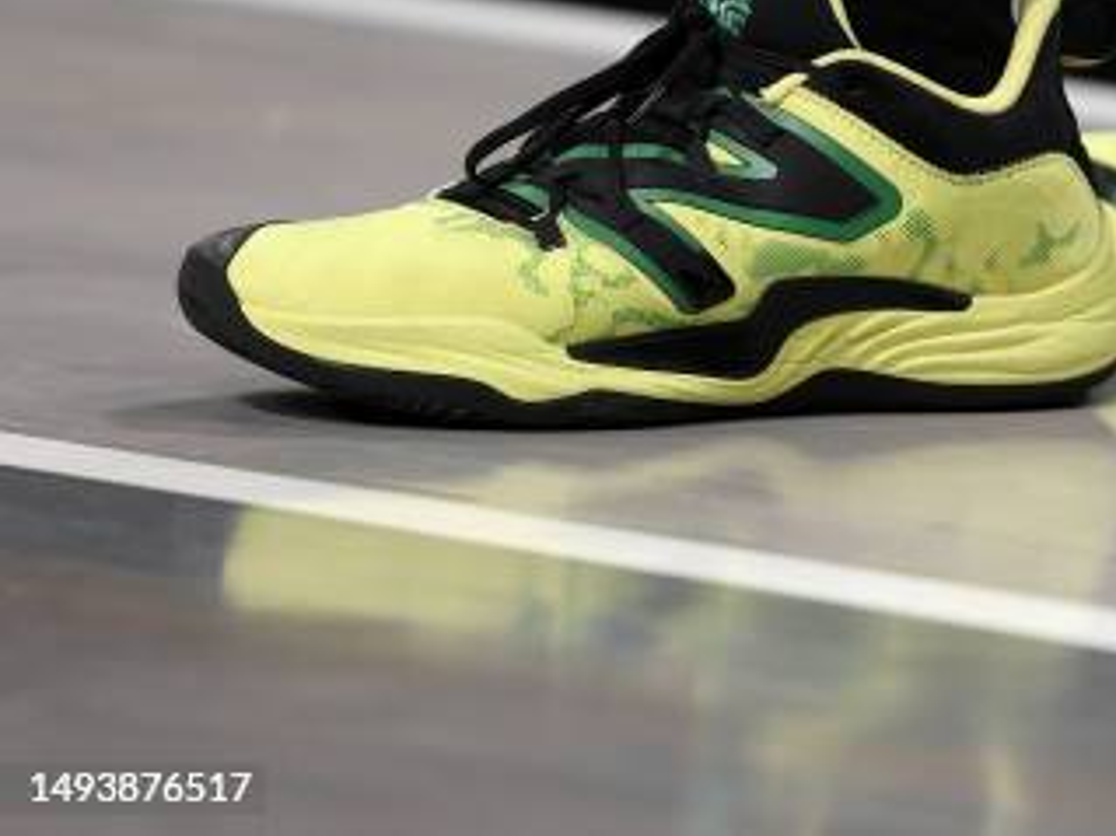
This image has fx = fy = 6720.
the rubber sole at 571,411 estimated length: 0.29 m
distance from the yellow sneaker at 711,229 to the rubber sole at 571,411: 0.07 m
